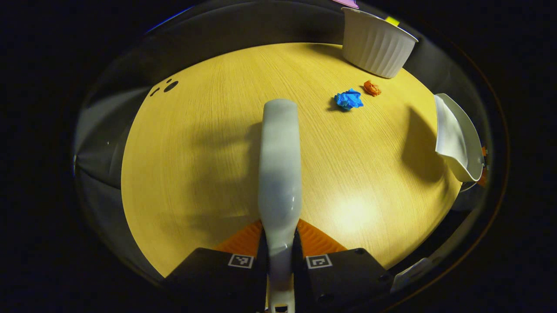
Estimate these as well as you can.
Where along the depth axis is the spot at pixel (x=253, y=203), counting from the camera? Relative to the camera, the spot at pixel (x=253, y=203) sits at a depth of 155 mm.
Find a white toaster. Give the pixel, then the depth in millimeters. I can't spot any white toaster.
Where in the image do you see a blue wad, and how far from the camera (in millimeters)? (x=348, y=99), 176 mm
Estimate how far from the lens the spot at pixel (x=190, y=153) is. From the viewpoint of this photo, the spot at pixel (x=190, y=153) is 184 mm away.
